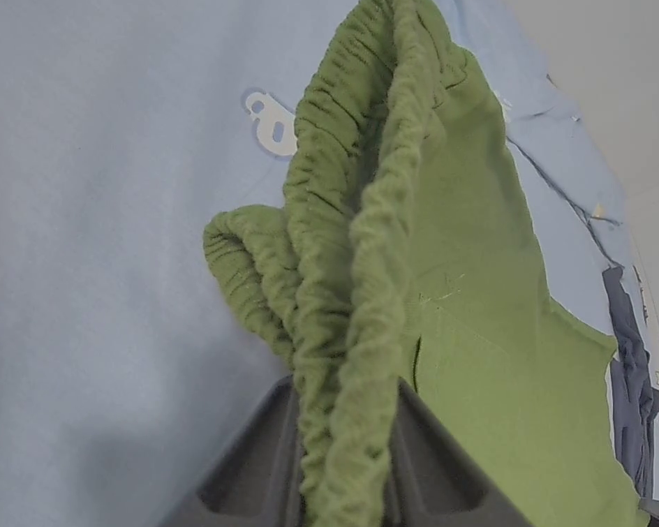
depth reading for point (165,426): 104 mm.
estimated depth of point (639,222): 992 mm.
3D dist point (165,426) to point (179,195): 79 mm.
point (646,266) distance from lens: 918 mm.
